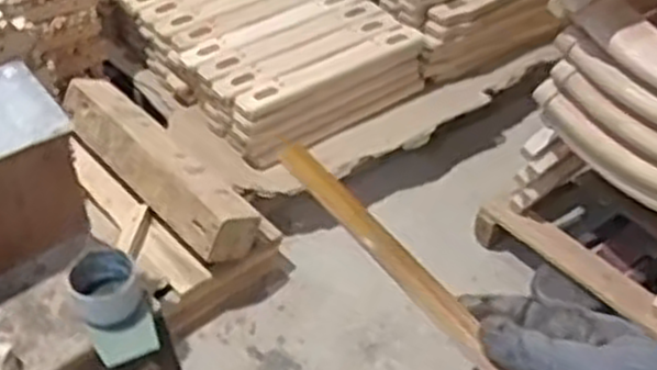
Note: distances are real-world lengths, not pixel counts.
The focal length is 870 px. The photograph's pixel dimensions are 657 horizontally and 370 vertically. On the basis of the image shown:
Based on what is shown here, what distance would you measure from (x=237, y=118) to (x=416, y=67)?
512 mm

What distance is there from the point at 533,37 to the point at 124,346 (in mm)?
1580

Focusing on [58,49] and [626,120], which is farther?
[58,49]

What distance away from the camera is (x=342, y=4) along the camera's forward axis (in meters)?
2.216

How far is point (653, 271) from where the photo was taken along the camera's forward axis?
70.69 inches

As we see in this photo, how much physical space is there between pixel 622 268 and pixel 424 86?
658 millimetres

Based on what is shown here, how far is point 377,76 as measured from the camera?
208.7 centimetres

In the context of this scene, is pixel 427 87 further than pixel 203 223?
Yes

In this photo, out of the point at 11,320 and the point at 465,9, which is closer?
the point at 11,320

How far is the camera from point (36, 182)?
1059 mm

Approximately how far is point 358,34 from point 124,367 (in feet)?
4.181

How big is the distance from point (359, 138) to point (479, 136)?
362 mm

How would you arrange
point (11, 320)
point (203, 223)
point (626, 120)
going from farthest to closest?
point (203, 223) > point (626, 120) > point (11, 320)

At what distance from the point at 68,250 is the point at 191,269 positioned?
643 mm

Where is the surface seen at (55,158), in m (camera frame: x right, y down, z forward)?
(-0.334, -0.032, 1.053)

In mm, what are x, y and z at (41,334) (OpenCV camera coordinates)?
(-344, 179, 1026)

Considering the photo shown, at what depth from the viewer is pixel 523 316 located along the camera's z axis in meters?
0.432

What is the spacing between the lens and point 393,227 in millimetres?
2023

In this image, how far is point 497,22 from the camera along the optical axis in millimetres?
2216

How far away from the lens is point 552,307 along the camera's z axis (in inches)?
17.11

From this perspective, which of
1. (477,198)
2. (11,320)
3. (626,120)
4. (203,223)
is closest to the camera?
(11,320)

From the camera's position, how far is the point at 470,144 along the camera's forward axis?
223.2 cm

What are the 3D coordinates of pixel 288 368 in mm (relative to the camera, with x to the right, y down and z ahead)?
(-79, 361, 1709)
